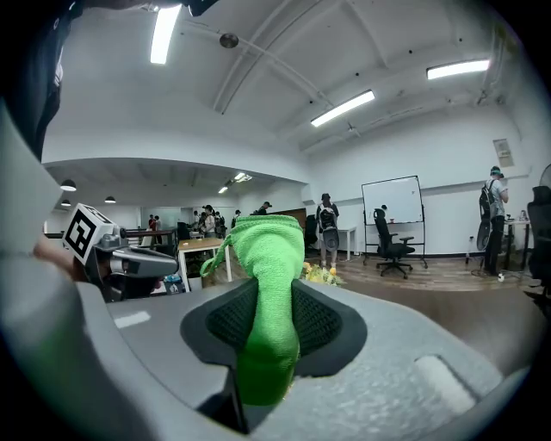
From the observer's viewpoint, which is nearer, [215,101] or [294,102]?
[215,101]

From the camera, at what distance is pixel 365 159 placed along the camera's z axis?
264.3 centimetres

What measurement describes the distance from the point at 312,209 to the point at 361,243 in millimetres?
1683

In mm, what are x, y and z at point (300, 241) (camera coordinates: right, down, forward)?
(23, 24, 121)

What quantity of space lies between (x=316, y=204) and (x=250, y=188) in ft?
9.974

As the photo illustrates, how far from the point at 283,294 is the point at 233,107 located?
3123mm

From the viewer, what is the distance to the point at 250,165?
8.230ft

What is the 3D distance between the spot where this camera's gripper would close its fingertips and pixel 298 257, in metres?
0.031

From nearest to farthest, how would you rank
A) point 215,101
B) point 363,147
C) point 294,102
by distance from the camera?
point 215,101
point 294,102
point 363,147

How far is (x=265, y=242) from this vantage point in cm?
10.3

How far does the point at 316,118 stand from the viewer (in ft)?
6.255

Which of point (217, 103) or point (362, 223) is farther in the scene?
point (362, 223)

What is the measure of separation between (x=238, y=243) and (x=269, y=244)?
0.026 metres

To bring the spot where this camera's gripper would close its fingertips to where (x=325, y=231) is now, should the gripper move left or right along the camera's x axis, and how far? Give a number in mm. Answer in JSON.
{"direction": "right", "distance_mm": 986}

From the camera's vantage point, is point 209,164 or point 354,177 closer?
point 209,164

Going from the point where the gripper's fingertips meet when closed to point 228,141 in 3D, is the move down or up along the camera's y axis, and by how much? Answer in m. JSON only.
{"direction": "up", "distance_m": 1.480}

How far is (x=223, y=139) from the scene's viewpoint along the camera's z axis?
2.149m

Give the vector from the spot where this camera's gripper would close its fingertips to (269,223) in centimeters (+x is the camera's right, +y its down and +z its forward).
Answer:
(0.0, -4.6, 0.9)

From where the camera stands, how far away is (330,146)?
10.832 feet

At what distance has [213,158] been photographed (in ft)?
6.619

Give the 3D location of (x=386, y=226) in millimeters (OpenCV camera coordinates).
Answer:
(1690, 168, 1661)

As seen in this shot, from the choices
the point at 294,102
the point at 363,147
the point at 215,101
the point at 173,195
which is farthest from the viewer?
the point at 173,195

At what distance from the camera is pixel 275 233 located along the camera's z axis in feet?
0.369

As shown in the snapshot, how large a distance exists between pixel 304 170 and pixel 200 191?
4.330 metres

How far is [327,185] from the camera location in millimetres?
3503

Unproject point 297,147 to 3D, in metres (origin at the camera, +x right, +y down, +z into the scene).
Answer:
(0.616, -2.024, 3.572)

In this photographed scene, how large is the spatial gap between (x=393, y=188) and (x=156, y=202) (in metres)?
7.309
